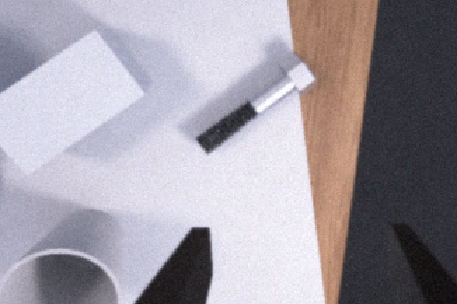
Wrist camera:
> my fingertips and the bolt at (261, 101): how far apart in inches? No need to be exact.
11
> Looking at this photo, what's the depth of the cup at (65, 287) in inches? No need to be exact.
16
> What is the current distance between the fingertips and the block at (65, 100) in inches? No need to be exact.
11
> For pointing straight at the cup at (65, 287), is the needed shift up or down in the camera frame?
down
> If the gripper were to line up with the cup at (65, 287), would it shift left or right?
left
> Compute the displacement from the fingertips to the spot at pixel (215, 58) in the end-effector frame. [inches] No need to be exact.
left 3, up 0, forward 12
